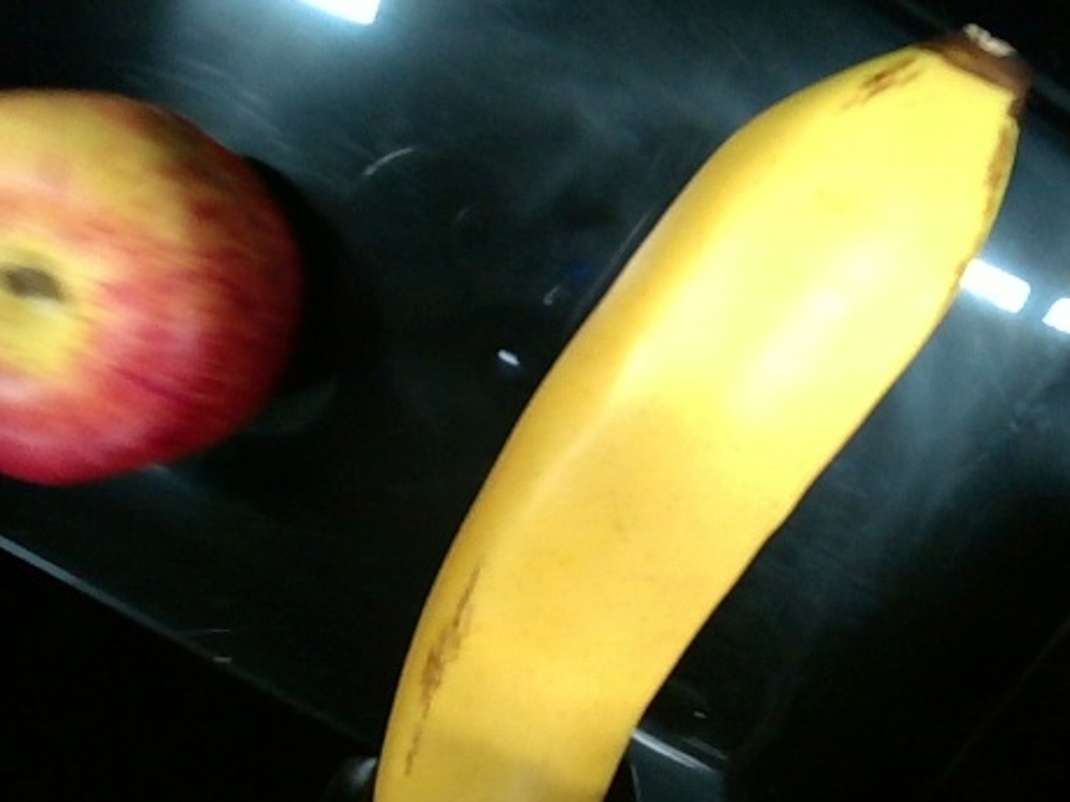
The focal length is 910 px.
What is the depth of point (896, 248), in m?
0.10
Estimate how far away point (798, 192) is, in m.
0.10
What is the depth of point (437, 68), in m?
0.20
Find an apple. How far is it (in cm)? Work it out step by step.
Location: (73, 283)
Edges: (76, 92), (76, 481)
Span in the image = 481 − 92 = 389 px
Actual span ≈ 6.7 cm
Depth = focal length × actual span / span in the image = 910 × 6.7 / 389 = 15.7 cm
